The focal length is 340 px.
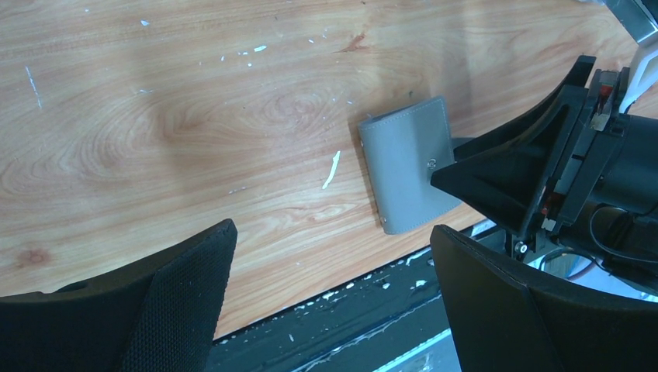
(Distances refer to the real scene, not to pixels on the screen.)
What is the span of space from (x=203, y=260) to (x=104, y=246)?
6.21 inches

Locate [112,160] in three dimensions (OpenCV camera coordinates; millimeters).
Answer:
(-143, -19, 213)

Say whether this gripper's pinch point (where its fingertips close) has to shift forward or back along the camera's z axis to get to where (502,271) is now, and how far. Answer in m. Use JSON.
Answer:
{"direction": "back", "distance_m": 0.058}

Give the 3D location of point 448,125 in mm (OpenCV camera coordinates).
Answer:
(97, -55, 287)

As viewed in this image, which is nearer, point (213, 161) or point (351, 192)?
point (213, 161)

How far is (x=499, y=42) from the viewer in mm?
316

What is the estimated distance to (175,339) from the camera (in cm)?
9.4

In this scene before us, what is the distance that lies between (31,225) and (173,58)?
135mm

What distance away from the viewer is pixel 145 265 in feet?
0.31

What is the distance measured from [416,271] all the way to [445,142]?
0.468 feet

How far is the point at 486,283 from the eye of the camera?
9.7 centimetres

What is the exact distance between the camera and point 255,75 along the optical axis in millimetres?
235

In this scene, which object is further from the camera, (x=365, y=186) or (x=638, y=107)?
(x=638, y=107)

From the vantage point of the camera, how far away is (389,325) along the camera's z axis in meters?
0.35

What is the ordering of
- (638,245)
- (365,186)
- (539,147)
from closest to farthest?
(539,147), (365,186), (638,245)

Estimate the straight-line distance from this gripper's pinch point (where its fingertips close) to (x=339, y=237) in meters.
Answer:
0.15

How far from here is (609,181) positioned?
19.8 cm

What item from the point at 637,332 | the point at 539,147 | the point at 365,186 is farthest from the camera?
the point at 365,186

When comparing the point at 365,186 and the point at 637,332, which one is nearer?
the point at 637,332

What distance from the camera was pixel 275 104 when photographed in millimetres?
246

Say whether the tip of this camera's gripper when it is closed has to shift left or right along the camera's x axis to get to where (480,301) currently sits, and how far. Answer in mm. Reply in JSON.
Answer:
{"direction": "right", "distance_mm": 44}

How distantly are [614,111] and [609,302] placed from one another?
0.16 meters

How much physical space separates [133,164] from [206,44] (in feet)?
0.30

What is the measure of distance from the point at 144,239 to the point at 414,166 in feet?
0.70

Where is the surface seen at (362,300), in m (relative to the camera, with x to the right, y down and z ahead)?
(0.027, 0.110, 0.332)

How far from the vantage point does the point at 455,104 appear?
0.31m

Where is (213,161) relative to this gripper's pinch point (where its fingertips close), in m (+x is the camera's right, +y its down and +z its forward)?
(-0.086, -0.039, 0.090)
